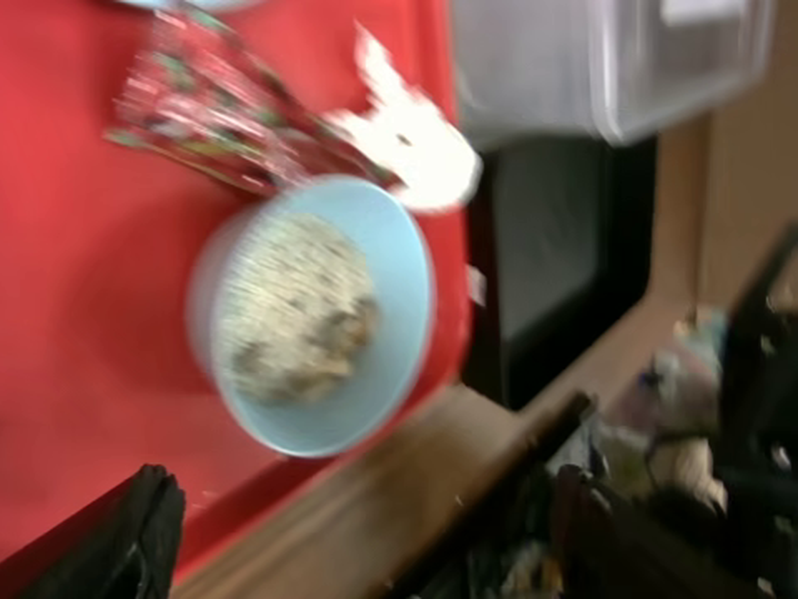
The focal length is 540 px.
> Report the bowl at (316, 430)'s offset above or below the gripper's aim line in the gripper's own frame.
Down 9.1 centimeters
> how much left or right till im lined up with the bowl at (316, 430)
Left 2.2 centimeters
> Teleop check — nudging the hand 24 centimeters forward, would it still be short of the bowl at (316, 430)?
No
